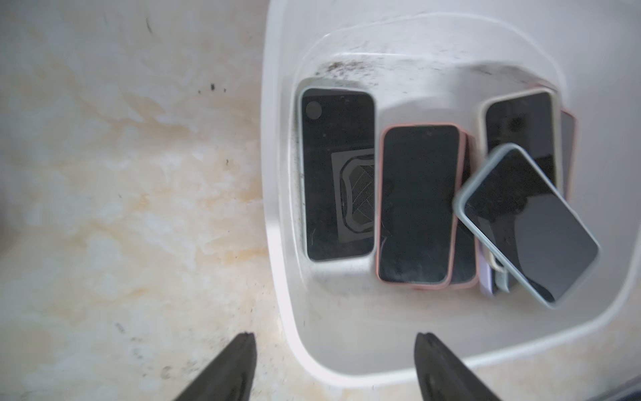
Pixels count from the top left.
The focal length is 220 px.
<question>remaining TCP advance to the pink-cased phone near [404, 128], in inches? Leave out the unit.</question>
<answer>6</answer>
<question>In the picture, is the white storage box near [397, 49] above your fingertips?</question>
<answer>yes</answer>
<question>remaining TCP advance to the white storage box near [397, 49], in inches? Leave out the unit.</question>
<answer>7</answer>
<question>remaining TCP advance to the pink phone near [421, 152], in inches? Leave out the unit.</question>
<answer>6</answer>
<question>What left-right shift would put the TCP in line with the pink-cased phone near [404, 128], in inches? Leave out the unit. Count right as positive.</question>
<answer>+3</answer>
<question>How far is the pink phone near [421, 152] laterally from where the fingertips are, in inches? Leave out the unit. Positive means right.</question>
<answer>+3</answer>
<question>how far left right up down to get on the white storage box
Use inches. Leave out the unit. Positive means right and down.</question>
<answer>[+3, -5]</answer>
